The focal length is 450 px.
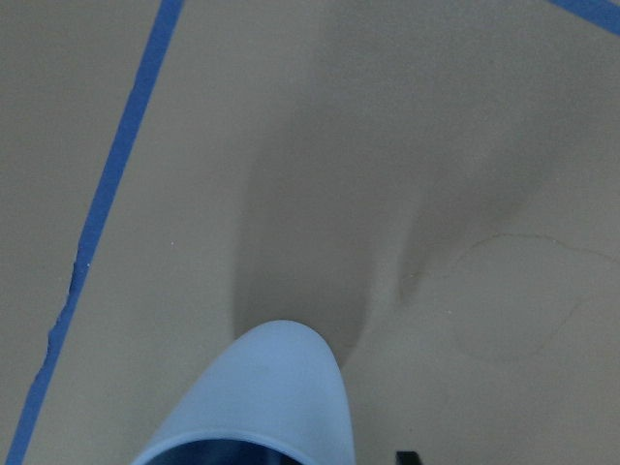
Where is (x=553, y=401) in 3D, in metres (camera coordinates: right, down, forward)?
(0.126, 0.089, 0.232)

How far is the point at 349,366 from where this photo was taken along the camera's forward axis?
9.34 inches

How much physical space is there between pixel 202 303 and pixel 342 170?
101 millimetres

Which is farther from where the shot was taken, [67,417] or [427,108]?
[67,417]

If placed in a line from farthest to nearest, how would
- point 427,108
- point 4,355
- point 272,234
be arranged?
point 4,355 → point 272,234 → point 427,108

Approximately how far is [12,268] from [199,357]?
112 millimetres

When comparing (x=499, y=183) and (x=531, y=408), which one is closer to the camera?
(x=499, y=183)

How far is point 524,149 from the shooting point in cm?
20.2

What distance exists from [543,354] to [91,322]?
23.9 centimetres

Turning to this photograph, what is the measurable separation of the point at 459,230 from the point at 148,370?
0.598ft

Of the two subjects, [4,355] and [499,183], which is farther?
[4,355]

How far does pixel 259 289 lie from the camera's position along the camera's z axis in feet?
0.758

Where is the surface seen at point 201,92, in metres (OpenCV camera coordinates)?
(-0.051, -0.065, 0.210)

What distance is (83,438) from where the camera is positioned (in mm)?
264

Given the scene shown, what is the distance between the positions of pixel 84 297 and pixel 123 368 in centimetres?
4.5

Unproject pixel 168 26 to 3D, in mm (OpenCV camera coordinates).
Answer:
(-65, -93, 204)

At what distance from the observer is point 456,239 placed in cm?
21.5

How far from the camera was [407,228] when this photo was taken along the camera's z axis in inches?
8.50

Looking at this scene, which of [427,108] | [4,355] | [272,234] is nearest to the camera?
[427,108]

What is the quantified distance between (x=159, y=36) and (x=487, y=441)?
0.264 meters

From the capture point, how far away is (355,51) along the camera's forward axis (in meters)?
0.199

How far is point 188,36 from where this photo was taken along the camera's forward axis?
0.670 feet

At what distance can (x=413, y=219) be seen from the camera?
0.215 meters
